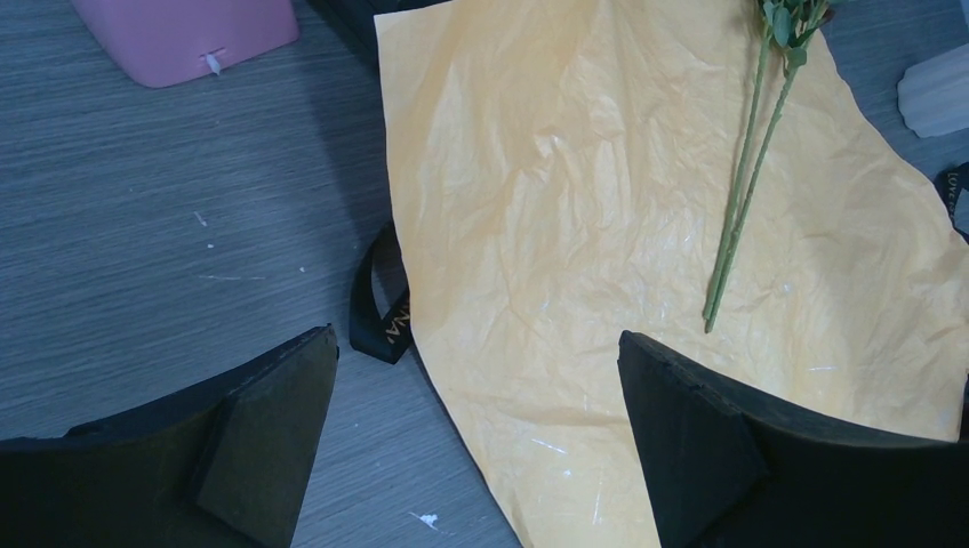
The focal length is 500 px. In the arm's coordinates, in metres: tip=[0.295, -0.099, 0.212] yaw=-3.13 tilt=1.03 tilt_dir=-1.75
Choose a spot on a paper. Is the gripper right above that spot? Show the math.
Paper: pixel (567, 103)
Going straight down, the gripper lands at: (389, 337)
Offset right in the picture ~ 0.118 m
Offset up in the picture ~ 0.168 m
Picture right, in the arm's axes = (cos(yaw), sin(yaw)) = (cos(-3.13), sin(-3.13)) = (-1.000, -0.012)
Picture up, in the arm's axes = (-sin(yaw), cos(yaw)) = (0.012, -1.000)
Move = offset right * picture right + offset up * picture up = 0.118 * (-1.000, -0.012) + 0.168 * (0.012, -1.000) = (-0.116, -0.169) m
Goal = tip + move = (0.295, -0.099) + (-0.116, -0.169) = (0.179, -0.268) m
Length of the move = sqrt((-0.116)**2 + (-0.169)**2) = 0.205 m
Lined up (within 0.02 m)? 0.205 >= 0.02, so no
